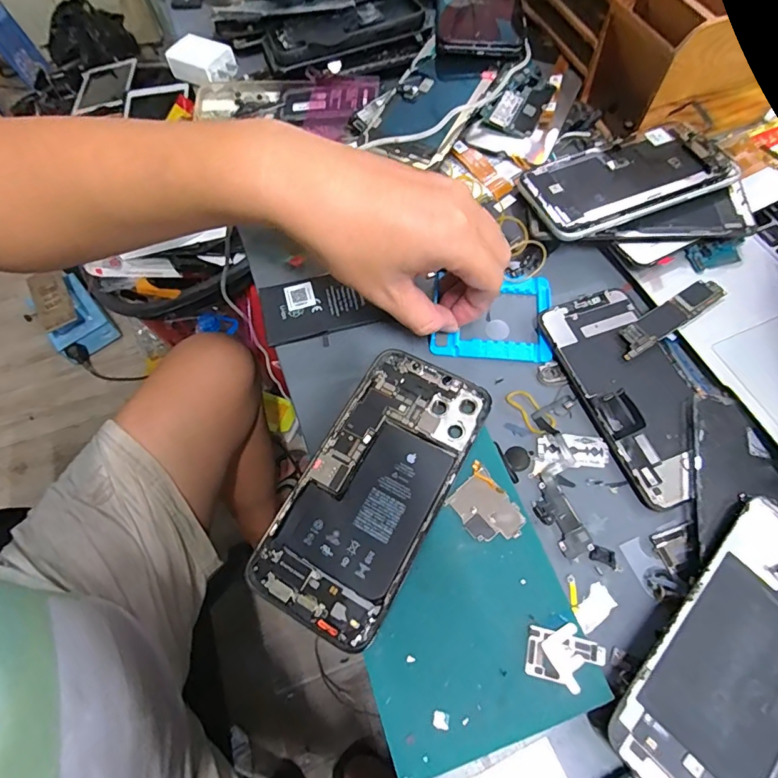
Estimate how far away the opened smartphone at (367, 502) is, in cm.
26.2
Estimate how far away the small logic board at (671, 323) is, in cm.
31.3
